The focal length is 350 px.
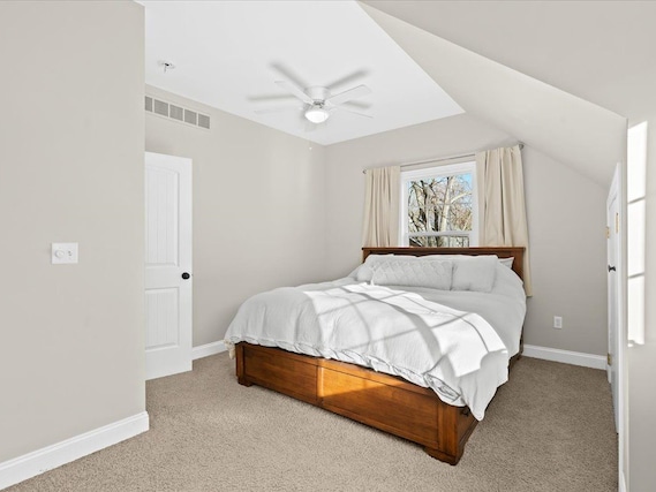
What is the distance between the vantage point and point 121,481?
1.77 meters

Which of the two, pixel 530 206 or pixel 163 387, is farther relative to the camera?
pixel 530 206

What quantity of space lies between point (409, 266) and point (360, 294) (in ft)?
3.30

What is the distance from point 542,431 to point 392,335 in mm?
1140

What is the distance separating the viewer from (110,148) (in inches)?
84.4

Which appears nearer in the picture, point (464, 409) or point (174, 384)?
point (464, 409)

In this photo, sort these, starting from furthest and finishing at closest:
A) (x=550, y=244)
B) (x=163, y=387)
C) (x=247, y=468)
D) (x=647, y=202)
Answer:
(x=550, y=244)
(x=163, y=387)
(x=247, y=468)
(x=647, y=202)

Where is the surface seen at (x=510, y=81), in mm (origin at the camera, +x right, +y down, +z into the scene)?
(967, -874, 1864)

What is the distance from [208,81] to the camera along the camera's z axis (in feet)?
10.7

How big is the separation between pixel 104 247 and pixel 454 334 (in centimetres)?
210

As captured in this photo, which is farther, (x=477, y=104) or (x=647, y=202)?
(x=477, y=104)

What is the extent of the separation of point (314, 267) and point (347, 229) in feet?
2.41

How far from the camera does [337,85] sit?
3.25m

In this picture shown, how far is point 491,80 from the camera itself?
6.75ft

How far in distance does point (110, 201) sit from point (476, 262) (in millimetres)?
3084

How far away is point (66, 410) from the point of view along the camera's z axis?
1960mm

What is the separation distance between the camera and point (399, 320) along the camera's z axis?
2135 millimetres

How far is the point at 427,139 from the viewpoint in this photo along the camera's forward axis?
14.2ft

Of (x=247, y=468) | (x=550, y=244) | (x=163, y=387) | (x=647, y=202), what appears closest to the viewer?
(x=647, y=202)

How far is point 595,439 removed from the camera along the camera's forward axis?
208 centimetres

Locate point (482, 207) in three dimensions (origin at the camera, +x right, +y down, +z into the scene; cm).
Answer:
(173, -42, 393)

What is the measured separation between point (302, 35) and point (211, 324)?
294 centimetres

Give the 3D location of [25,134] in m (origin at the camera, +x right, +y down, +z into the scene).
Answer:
(-1.56, -0.58, 1.83)
